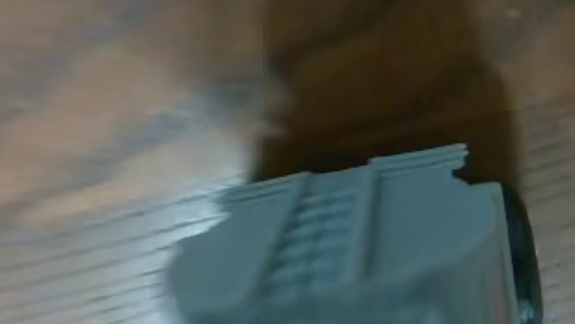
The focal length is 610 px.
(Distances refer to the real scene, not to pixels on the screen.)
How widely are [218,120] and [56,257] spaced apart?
0.055m

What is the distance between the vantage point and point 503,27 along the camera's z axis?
12.0 cm

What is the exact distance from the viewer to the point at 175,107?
0.449 ft

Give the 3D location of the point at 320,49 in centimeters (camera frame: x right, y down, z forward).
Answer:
(0.7, -2.3, 12.8)

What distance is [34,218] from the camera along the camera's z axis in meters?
0.151

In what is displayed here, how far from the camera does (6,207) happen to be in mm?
151

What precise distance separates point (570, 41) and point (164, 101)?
87 mm

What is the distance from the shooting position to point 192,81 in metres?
0.134

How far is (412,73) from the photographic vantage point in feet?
0.413

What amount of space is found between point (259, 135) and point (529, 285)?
71 millimetres

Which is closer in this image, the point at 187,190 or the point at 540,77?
the point at 540,77

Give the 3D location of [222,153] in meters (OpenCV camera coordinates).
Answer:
(-0.014, -0.002, 0.138)

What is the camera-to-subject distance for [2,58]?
0.140m

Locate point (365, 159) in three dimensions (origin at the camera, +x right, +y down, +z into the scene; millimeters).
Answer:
(18, -1, 133)

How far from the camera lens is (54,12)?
0.135 metres

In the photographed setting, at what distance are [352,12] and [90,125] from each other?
0.063 meters

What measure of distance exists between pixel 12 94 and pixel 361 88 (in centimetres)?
7.6

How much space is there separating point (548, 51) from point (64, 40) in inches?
3.98

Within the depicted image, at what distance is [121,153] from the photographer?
14.2cm
